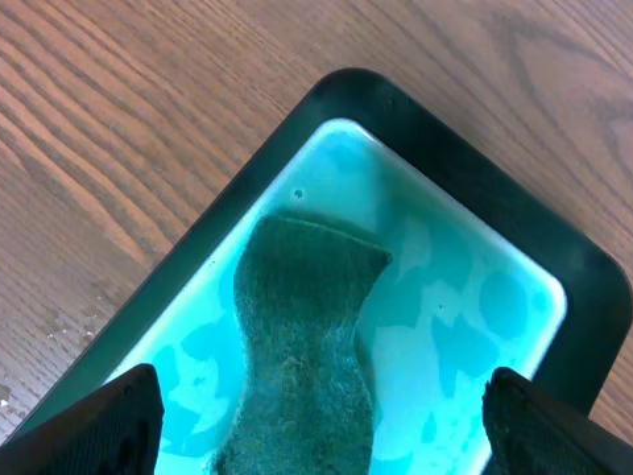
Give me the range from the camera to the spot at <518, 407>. 7.9 cm
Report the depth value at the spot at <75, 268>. 20.0 cm
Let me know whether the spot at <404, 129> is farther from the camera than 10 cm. Yes
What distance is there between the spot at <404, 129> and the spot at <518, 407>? 15.9 cm
